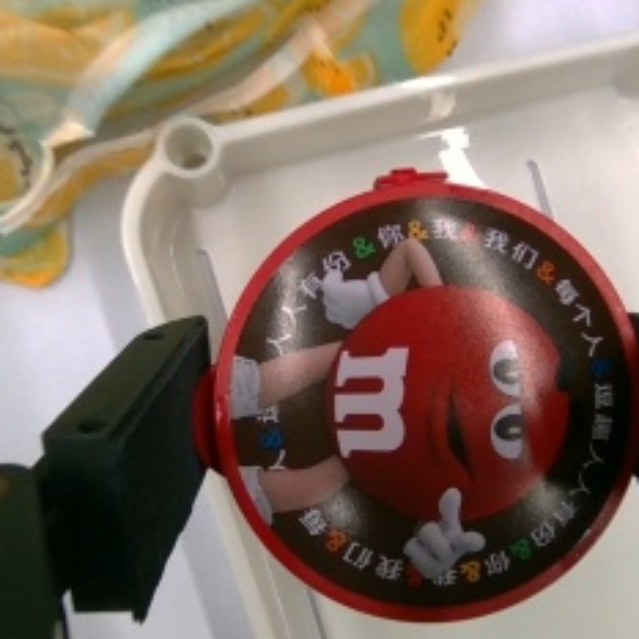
**How wide do my fingers need to spread to hold the round red candy tin? (Unit: cm) Reply in plain English.**
The breadth of the round red candy tin is about 6.3 cm.

**How far into the scene is the round red candy tin, counting from the camera? (Unit: cm) Reply in plain English.**
The round red candy tin is at a depth of 8.6 cm.

